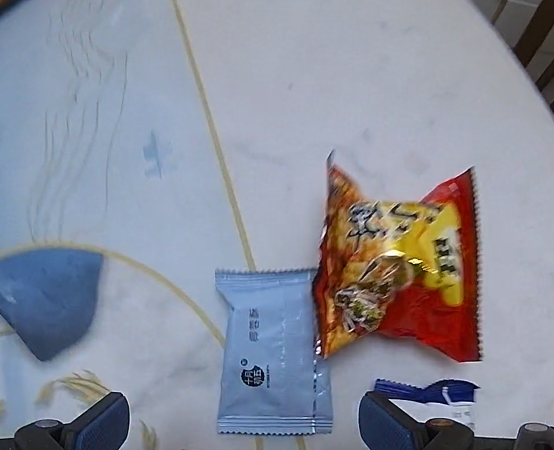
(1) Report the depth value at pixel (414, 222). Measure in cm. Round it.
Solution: 20 cm
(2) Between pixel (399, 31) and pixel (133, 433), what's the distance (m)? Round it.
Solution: 0.38 m
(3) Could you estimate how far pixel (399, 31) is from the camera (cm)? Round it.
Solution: 36 cm
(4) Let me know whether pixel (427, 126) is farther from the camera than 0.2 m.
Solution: yes
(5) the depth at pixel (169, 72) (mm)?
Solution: 310 mm
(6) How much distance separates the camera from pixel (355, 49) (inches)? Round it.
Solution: 14 in
